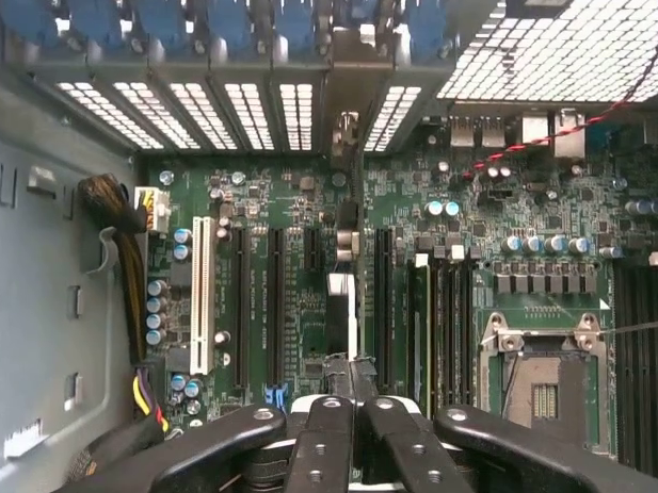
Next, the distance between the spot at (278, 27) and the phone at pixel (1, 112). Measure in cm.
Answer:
The camera can't see the phone from here.
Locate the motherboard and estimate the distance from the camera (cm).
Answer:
(252, 213), 24.4 cm
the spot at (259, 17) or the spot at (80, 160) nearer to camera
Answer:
The spot at (259, 17)
